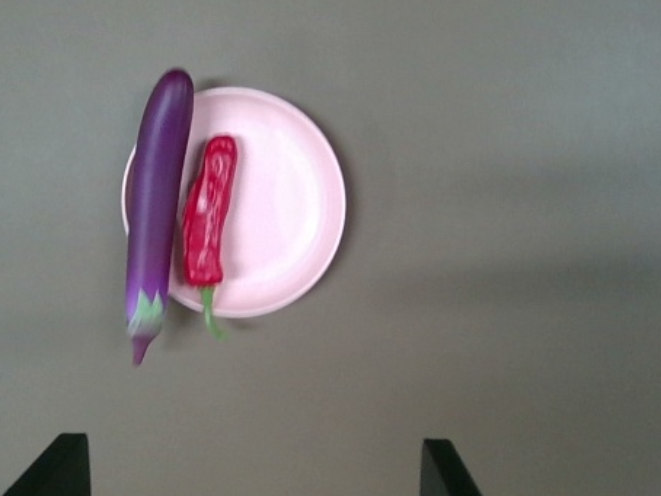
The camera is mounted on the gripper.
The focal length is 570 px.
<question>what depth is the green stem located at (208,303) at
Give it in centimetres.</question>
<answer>~49.7 cm</answer>
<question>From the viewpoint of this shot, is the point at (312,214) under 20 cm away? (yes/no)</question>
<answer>no</answer>
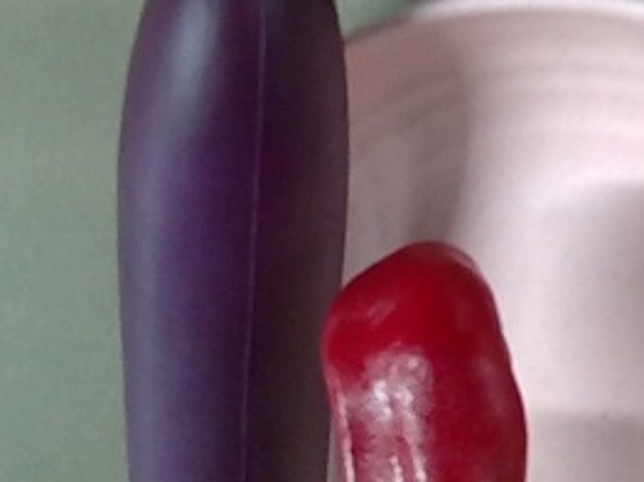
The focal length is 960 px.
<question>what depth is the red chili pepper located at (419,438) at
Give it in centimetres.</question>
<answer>~12.6 cm</answer>
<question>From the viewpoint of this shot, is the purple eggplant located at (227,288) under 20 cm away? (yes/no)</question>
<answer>yes</answer>
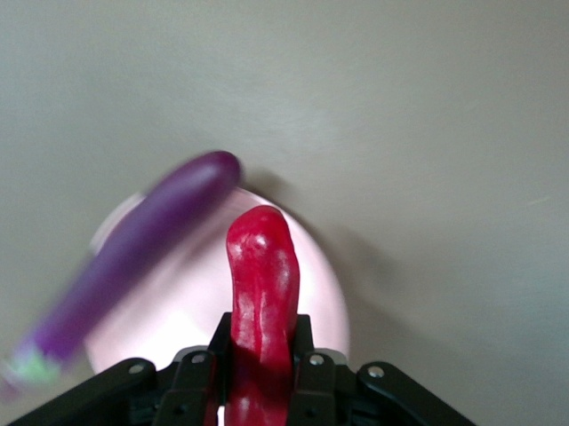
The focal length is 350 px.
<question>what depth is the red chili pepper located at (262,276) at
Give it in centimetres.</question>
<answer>~12.7 cm</answer>
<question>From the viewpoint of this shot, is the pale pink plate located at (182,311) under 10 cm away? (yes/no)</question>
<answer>no</answer>
